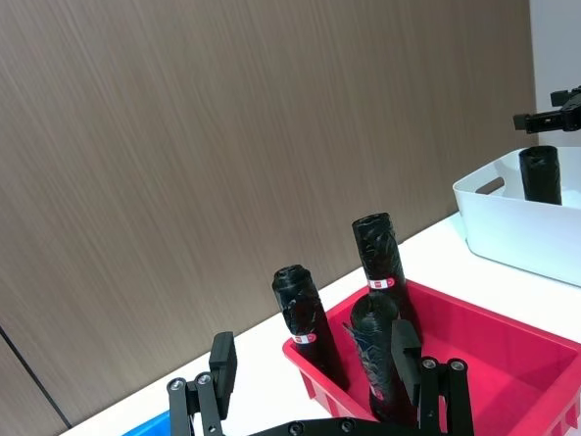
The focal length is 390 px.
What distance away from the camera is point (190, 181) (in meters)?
0.53

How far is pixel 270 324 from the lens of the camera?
2.002ft

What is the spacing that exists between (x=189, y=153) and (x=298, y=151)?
0.538ft

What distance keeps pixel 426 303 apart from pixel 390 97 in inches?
14.22

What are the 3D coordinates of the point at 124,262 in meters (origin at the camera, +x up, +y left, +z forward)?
(-0.058, 0.218, 0.513)

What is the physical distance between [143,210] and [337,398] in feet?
1.10

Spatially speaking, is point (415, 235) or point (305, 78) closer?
point (305, 78)

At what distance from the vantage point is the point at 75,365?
1.662 feet

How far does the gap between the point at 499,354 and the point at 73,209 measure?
506 millimetres

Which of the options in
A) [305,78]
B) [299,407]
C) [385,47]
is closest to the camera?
[299,407]

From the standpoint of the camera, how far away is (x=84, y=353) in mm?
509

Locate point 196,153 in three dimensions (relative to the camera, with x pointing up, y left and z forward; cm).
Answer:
(8.8, 12.8, 52.8)

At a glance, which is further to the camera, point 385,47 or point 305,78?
point 385,47

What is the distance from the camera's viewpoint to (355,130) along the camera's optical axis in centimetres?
62.8

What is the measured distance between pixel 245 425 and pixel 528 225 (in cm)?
42.2

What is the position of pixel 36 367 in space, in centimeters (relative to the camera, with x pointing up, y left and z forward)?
(-18.7, 31.7, 48.7)

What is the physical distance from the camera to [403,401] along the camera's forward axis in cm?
30.0

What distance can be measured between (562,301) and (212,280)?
45.8 centimetres

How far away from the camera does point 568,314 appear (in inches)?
17.22

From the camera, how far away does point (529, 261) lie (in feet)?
1.66

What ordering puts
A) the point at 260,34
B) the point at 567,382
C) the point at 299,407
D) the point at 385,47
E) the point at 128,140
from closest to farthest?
1. the point at 567,382
2. the point at 299,407
3. the point at 128,140
4. the point at 260,34
5. the point at 385,47

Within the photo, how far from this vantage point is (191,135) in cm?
52.2

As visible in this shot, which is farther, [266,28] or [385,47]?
[385,47]
